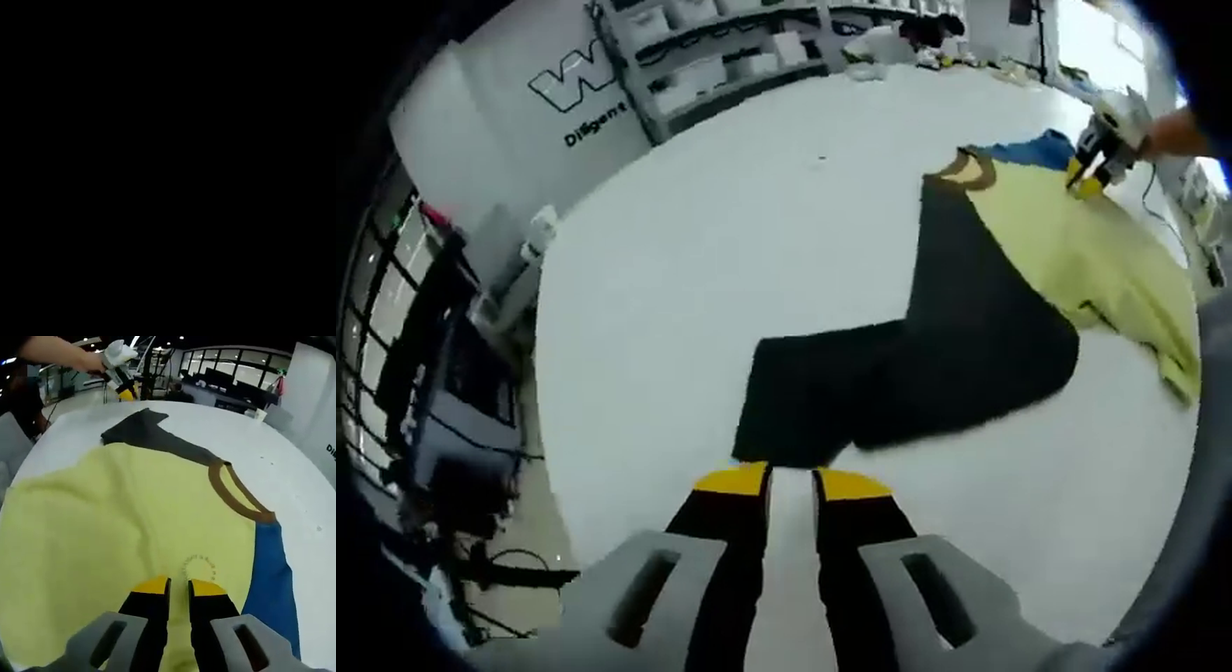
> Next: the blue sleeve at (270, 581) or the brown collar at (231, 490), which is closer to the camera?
The blue sleeve.
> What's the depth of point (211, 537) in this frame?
6.0 inches.
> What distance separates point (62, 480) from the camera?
7.3 inches.
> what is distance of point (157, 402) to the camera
20.5 inches.
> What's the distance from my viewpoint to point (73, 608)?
3.6 inches.
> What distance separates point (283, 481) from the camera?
10.6 inches.
